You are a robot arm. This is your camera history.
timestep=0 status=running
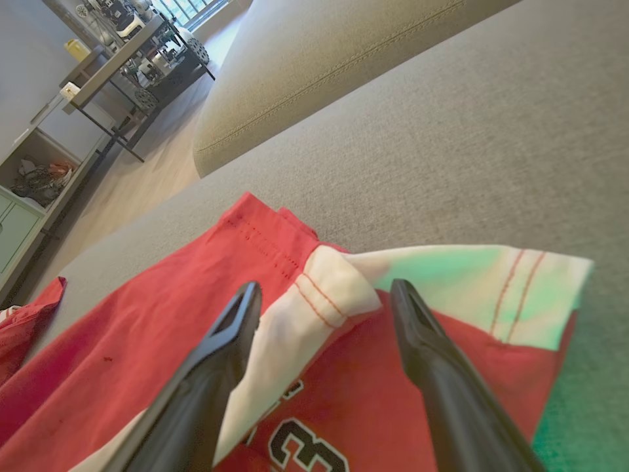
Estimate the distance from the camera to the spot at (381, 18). 41.1 cm
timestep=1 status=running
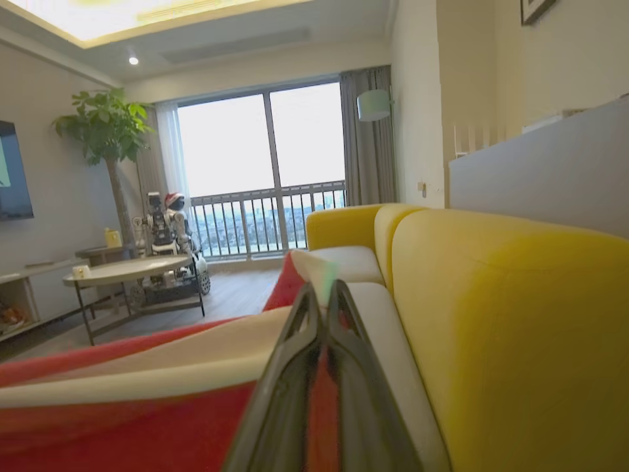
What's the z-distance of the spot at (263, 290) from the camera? 296.1 cm
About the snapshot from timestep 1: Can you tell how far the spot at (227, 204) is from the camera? 411.3 cm
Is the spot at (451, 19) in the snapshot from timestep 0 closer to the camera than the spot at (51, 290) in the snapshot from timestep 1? Yes
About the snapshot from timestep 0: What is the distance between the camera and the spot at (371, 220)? 15.9 cm
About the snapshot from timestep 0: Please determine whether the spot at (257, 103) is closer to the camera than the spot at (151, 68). Yes
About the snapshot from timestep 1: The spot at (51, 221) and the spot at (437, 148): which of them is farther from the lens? The spot at (51, 221)
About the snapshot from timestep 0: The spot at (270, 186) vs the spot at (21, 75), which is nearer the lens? The spot at (270, 186)
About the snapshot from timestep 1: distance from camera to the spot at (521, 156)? 90.5 cm
